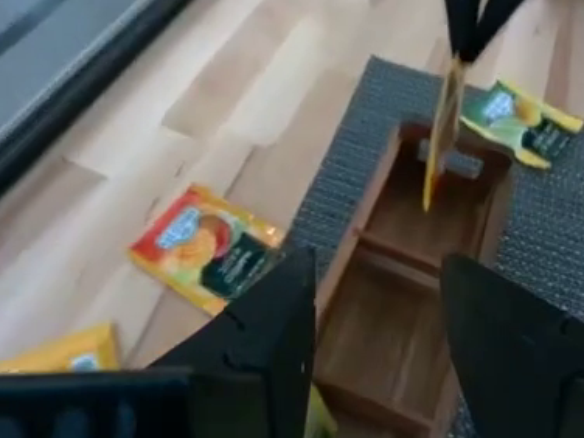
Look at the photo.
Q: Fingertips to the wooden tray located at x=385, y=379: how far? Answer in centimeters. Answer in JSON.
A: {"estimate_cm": 18.4}
